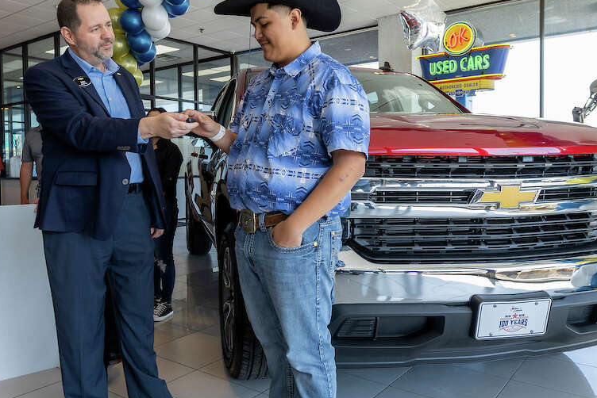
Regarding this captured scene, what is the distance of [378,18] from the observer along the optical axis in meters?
8.83

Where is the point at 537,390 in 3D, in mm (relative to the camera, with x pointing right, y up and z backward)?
(1064, -858, -2443)

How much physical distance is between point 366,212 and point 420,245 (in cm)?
25

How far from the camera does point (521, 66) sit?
8.14 meters

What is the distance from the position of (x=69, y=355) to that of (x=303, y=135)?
50.1 inches

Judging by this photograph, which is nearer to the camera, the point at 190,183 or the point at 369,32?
the point at 190,183

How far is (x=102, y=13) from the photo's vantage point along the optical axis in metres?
1.92

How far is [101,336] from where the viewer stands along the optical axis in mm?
2021

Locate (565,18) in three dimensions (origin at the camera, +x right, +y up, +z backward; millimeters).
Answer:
(3870, 2637, -7790)

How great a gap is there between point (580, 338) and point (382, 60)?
753cm

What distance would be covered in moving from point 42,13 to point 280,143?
7.99 meters

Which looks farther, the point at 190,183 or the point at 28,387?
the point at 190,183

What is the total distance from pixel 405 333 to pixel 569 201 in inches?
32.2

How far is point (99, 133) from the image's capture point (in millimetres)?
1736

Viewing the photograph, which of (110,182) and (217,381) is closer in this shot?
(110,182)

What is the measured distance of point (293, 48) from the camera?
5.11 feet

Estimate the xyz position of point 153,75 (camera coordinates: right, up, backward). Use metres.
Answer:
(-2.96, 2.52, -10.33)

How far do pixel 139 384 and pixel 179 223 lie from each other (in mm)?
7592

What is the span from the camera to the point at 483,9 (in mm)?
8379

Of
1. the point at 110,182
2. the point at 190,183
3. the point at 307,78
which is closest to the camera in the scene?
the point at 307,78

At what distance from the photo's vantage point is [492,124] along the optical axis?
2199 millimetres

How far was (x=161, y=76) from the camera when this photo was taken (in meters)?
10.6

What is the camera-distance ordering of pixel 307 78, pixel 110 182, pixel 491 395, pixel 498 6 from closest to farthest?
pixel 307 78, pixel 110 182, pixel 491 395, pixel 498 6
